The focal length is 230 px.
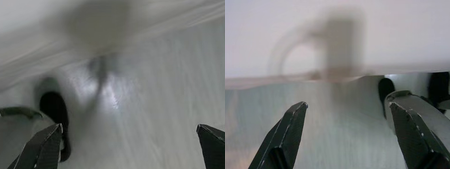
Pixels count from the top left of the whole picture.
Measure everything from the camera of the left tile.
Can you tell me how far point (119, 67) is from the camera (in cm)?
60.7

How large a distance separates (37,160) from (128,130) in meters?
0.562

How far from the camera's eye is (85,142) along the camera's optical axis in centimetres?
62.2

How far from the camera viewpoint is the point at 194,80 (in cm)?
62.2

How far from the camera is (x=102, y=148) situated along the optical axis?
24.71 inches

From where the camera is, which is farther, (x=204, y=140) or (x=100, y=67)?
(x=100, y=67)

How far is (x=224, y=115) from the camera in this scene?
63.5cm

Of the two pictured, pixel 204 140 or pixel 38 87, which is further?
pixel 38 87

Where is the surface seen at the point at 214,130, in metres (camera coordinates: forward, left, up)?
(0.100, -0.045, -0.021)

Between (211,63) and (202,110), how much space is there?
0.131 meters

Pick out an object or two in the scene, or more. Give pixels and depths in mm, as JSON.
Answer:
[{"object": "floor", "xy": [168, 138], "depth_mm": 635}]

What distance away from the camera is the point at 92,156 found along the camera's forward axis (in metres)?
0.629

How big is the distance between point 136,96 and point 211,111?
215 millimetres

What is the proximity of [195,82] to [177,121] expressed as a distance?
0.381 ft

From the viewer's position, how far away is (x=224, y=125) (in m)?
0.637

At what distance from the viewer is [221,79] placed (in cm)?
62.4

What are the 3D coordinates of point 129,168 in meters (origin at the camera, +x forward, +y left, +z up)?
(0.639, -0.049, -0.240)
